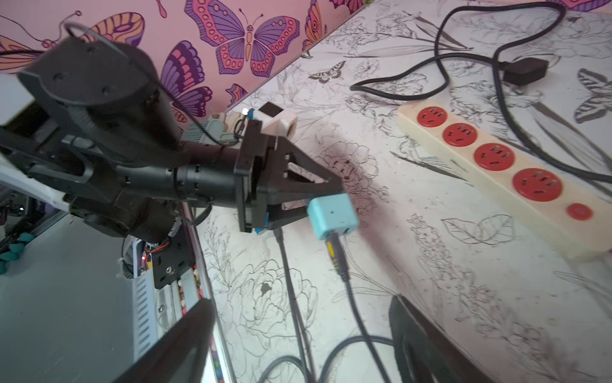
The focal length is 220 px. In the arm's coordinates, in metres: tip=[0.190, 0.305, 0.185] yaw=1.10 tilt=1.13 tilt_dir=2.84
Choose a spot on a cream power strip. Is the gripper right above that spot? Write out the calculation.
Cream power strip: pixel (551, 205)
Going straight down, the gripper lands at: (358, 339)
Gap right in the picture ≈ 0.200 m
Gap up in the picture ≈ 0.094 m
Picture right, in the arm's axes = (cos(yaw), sin(yaw)) = (cos(1.10), sin(1.10)) = (0.454, 0.891)
Picture up, in the arm's axes = (-sin(yaw), cos(yaw)) = (-0.891, 0.454)
Move = gap right × picture right + gap up × picture up = 0.200 × (0.454, 0.891) + 0.094 × (-0.891, 0.454) = (0.007, 0.221) m
Goal = tip + move = (0.190, 0.305) + (0.007, 0.221) = (0.197, 0.526) m
Distance to move = √(0.007² + 0.221²) = 0.221 m
Lined up (within 0.02 m)? 0.221 ≥ 0.02, so no
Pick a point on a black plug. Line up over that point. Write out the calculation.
Black plug: pixel (526, 71)
Going straight down, the gripper lands at: (358, 339)
Gap right in the picture ≈ 0.261 m
Gap up in the picture ≈ 0.264 m
Picture right, in the arm's axes = (cos(yaw), sin(yaw)) = (cos(1.10), sin(1.10)) = (0.454, 0.891)
Picture up, in the arm's axes = (-sin(yaw), cos(yaw)) = (-0.891, 0.454)
Move = gap right × picture right + gap up × picture up = 0.261 × (0.454, 0.891) + 0.264 × (-0.891, 0.454) = (-0.117, 0.352) m
Goal = tip + move = (0.190, 0.305) + (-0.117, 0.352) = (0.073, 0.657) m
Distance to move = √((-0.117)² + 0.352²) = 0.371 m
Lined up already (within 0.02 m)? 0.371 ≥ 0.02, so no
